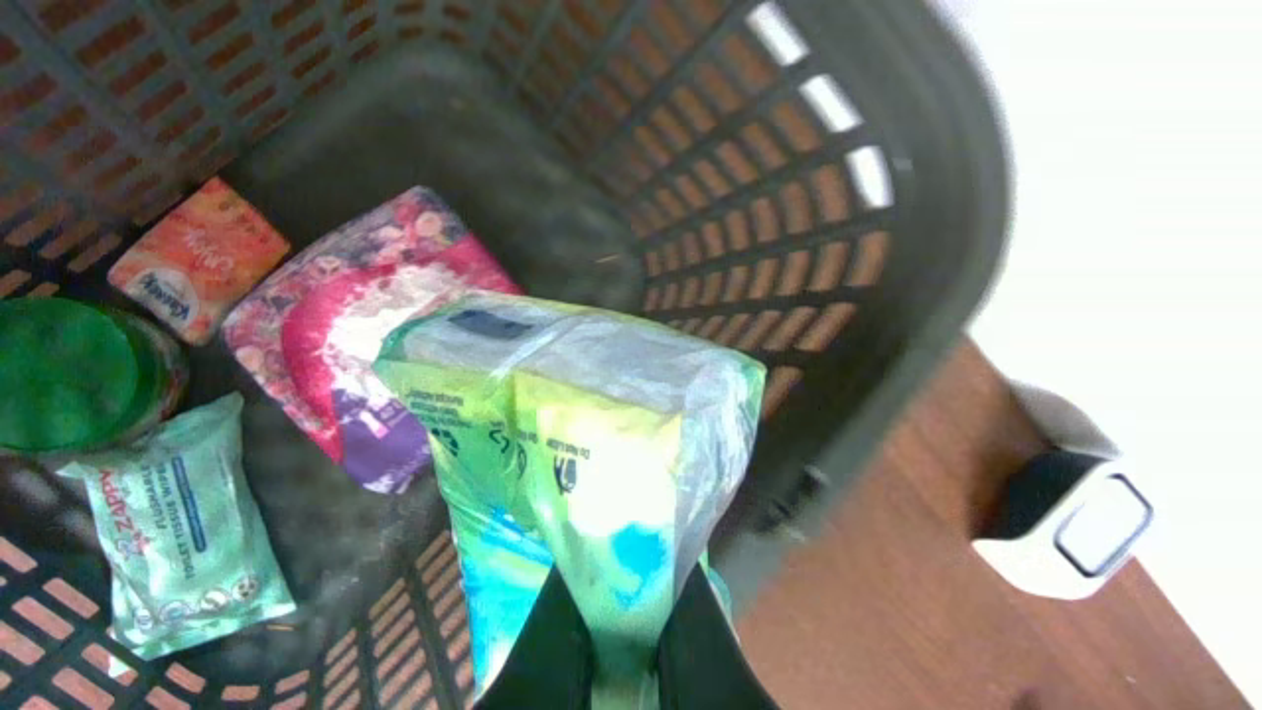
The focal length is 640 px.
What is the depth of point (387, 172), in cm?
39.6
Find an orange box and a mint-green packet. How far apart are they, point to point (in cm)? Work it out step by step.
Orange box: pixel (208, 253), depth ≈ 33.5 cm
Mint-green packet: pixel (200, 588), depth ≈ 32.0 cm
Difference in the image plane ≈ 17.2 cm
Depth difference = 33.5 − 32.0 = 1.5 cm
Total distance = √(difference in the image plane² + depth difference²) = √(17.2² + 1.5²) = 17.3 cm
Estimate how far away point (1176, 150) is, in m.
0.37
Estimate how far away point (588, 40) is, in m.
0.33
